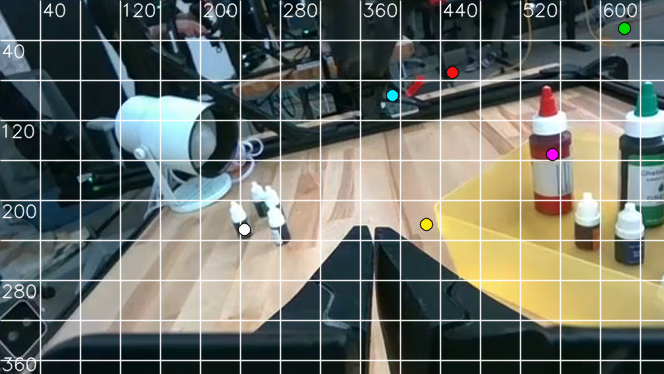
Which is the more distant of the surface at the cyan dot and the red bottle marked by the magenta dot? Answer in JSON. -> {"estimate": "surface at the cyan dot"}
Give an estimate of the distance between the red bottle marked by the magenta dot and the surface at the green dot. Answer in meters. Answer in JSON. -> {"estimate_m": 4.95}
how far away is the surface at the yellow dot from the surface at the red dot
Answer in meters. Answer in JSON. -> {"estimate_m": 3.93}
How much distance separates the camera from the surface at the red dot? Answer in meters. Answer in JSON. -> {"estimate_m": 4.02}
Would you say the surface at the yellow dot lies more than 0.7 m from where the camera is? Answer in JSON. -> {"estimate": false}
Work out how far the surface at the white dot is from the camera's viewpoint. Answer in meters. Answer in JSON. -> {"estimate_m": 0.50}
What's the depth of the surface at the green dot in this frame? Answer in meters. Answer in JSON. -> {"estimate_m": 4.09}
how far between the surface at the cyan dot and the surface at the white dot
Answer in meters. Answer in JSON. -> {"estimate_m": 0.45}
